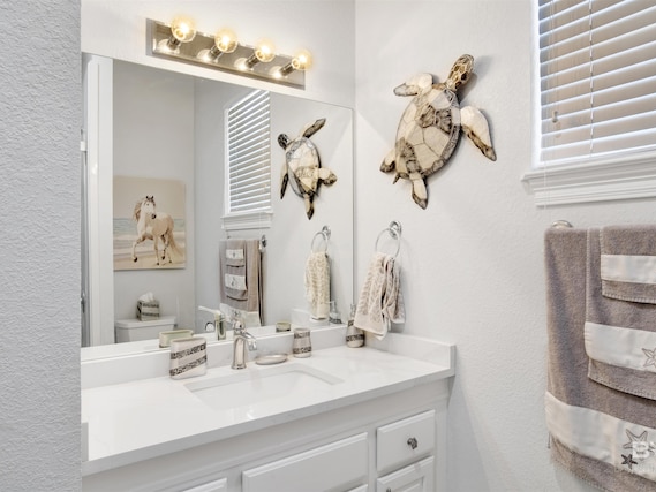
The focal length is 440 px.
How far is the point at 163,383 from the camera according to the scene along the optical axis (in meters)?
1.43

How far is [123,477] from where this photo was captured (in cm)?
97

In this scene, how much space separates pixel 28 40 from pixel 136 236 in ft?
3.47

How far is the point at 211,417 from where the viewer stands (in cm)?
111

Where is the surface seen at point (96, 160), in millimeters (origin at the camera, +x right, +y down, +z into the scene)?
(-742, -273, 1416)

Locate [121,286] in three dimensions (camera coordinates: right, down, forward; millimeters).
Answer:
(-688, 135, 1472)

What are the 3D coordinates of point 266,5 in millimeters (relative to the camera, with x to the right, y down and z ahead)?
(-246, -971, 1761)

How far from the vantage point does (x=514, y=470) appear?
138cm

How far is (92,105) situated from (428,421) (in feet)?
5.03

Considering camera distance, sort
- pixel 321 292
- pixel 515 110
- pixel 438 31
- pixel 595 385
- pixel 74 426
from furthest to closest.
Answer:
pixel 321 292
pixel 438 31
pixel 515 110
pixel 595 385
pixel 74 426

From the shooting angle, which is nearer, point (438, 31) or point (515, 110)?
point (515, 110)

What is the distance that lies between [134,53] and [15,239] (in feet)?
4.04

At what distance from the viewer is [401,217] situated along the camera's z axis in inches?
69.7

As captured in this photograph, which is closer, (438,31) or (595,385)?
(595,385)

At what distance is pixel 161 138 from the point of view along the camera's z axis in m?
1.54

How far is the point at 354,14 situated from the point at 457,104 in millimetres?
834

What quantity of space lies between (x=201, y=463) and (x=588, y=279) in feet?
3.54

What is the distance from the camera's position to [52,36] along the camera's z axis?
0.52 meters

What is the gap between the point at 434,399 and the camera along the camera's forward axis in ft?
5.09

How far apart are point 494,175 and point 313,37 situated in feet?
3.36

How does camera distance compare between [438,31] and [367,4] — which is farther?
[367,4]

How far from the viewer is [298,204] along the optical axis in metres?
1.90

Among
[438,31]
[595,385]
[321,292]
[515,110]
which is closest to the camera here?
[595,385]
